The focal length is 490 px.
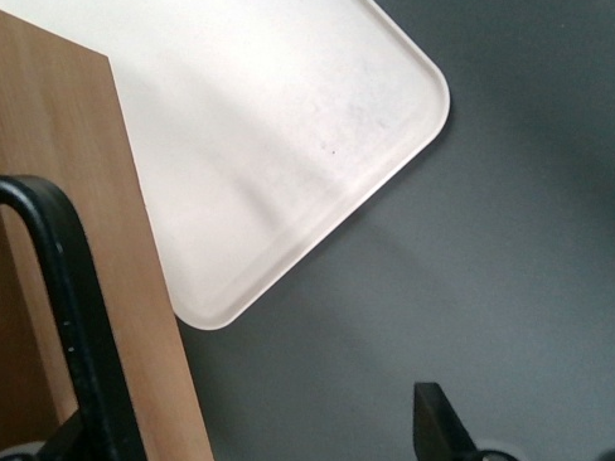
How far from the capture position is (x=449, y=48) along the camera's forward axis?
32.9 cm

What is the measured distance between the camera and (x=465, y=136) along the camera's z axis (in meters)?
0.335

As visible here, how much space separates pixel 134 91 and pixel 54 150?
227 mm

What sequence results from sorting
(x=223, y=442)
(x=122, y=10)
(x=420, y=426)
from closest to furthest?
(x=420, y=426) → (x=122, y=10) → (x=223, y=442)

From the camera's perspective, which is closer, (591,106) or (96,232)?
(96,232)

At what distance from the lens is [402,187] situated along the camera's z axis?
34.9 cm

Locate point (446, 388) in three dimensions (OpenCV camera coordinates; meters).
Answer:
(0.103, 0.117, 0.363)

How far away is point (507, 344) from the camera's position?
1.146 feet

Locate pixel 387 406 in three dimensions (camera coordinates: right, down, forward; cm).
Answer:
(6.1, 13.5, 37.4)

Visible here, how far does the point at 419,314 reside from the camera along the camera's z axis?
360 millimetres

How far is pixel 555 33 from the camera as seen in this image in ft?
1.033

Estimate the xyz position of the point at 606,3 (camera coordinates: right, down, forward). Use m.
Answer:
(0.189, -0.144, 0.307)

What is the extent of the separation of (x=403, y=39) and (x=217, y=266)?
0.217 metres

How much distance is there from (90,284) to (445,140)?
27.6 centimetres

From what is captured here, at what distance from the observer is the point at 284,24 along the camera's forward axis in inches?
13.74

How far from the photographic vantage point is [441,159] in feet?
1.118

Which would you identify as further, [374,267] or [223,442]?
[223,442]

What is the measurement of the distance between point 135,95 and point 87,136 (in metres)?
0.204

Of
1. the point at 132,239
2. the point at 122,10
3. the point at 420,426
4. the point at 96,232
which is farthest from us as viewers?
the point at 122,10

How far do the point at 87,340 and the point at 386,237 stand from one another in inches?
10.53

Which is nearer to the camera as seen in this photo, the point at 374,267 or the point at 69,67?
the point at 69,67

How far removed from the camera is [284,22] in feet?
1.144
